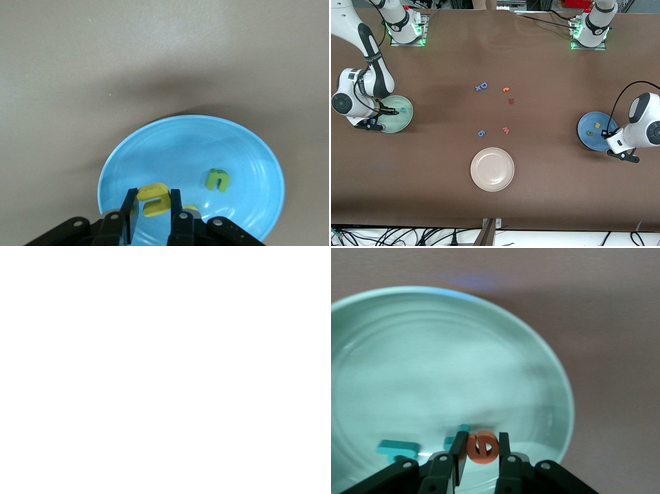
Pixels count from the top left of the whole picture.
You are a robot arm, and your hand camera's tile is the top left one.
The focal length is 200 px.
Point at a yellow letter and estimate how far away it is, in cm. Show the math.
Location: (154, 203)
Edge pixels: (149, 184), (159, 214)
Span in the image = sqrt((159 - 149)**2 + (214 - 184)**2) = 32 px
Actual span ~ 2.4 cm
Distance from the camera = focal length * actual span / span in the image = 200 * 2.4 / 32 = 15.0 cm
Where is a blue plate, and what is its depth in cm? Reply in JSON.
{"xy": [195, 148], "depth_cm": 21.0}
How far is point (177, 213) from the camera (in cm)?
11.9
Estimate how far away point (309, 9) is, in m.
0.173
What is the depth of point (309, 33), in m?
0.179
